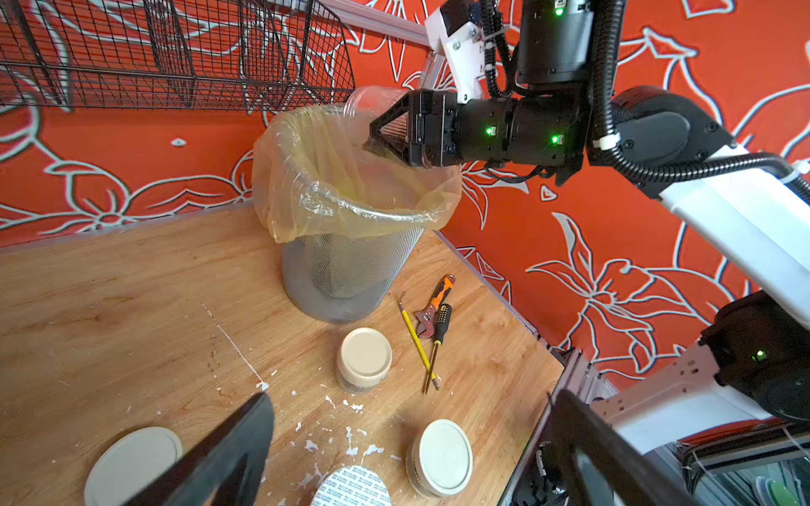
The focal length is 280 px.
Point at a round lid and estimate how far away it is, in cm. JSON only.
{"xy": [352, 485], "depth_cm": 29.2}
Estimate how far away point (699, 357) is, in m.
0.31
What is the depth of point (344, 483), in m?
0.29
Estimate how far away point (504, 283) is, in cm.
83.8
